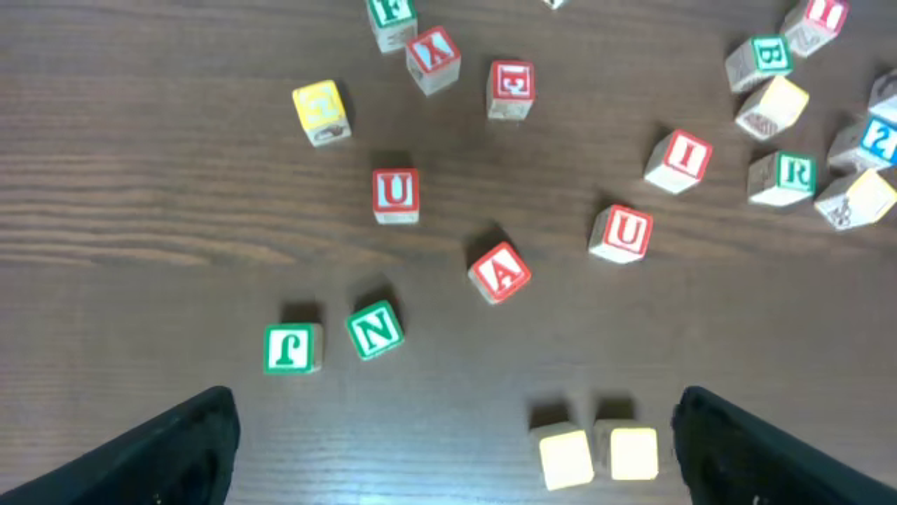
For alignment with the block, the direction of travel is right.
